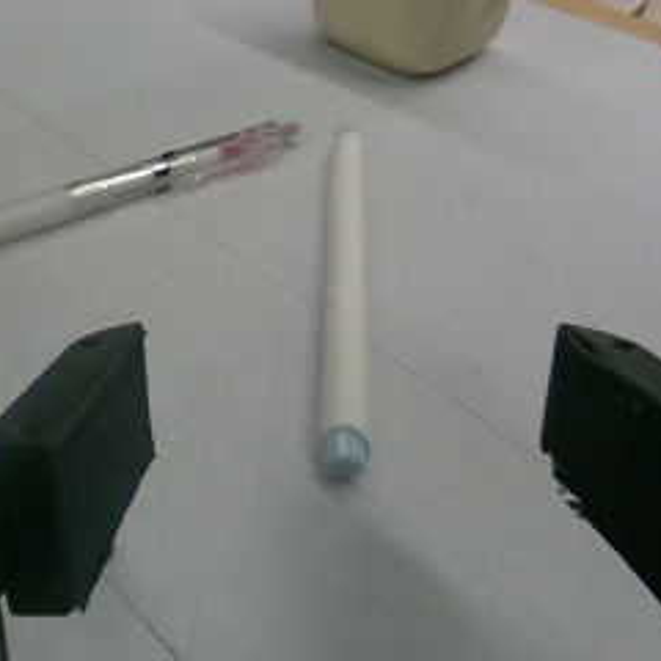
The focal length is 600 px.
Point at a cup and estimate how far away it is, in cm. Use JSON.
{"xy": [414, 31], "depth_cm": 27.0}
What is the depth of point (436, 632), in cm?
12.5
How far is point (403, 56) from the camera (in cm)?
28.0
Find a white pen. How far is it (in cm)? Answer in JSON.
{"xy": [345, 276], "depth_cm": 18.1}
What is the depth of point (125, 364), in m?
0.087
